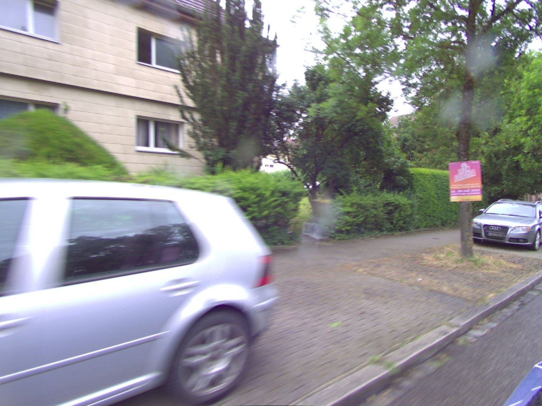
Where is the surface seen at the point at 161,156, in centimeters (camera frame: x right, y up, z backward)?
(-365, 149, -1128)

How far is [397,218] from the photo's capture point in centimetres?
1169

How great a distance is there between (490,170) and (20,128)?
20346 millimetres

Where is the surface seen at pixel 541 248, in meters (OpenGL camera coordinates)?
(7.90, -1.29, -9.71)

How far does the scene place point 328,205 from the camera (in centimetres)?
977

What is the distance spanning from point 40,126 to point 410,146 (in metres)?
23.4

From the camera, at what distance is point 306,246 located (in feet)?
27.0

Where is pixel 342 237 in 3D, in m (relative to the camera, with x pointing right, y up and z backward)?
(2.07, -0.94, -9.71)

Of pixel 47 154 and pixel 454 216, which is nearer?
pixel 47 154

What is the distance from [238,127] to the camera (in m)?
8.47

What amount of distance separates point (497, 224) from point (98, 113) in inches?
476

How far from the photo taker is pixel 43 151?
5.75 m

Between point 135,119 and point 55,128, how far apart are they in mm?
4651

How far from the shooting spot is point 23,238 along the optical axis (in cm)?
169

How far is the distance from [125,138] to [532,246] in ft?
41.3

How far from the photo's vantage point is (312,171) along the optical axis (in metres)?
11.7

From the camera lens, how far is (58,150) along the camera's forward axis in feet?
19.4

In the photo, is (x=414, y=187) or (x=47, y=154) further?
(x=414, y=187)

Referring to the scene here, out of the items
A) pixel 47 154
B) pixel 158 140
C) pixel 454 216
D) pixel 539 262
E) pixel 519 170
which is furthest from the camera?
pixel 519 170

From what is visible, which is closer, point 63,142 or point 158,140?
point 63,142

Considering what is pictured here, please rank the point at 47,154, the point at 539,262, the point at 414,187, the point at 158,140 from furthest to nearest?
the point at 414,187 → the point at 158,140 → the point at 539,262 → the point at 47,154

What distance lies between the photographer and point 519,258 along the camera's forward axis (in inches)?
319

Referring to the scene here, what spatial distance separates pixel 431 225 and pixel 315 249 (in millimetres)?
7909
